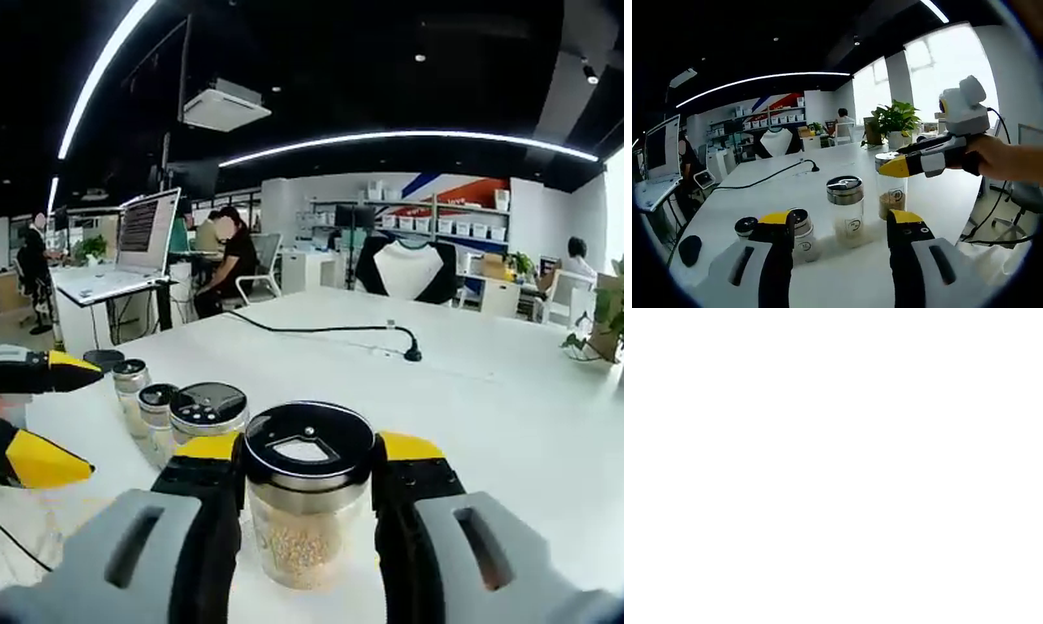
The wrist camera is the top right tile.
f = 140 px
- the shorter lidded jar at (800, 234) depth from viewpoint (meters): 0.15
- depth order the surface at (908, 168) vs the surface at (757, 110) - farther: surface at (757, 110)
- depth of the surface at (809, 227) (meters): 0.16
- the surface at (854, 96) depth from viewpoint (meters): 4.19
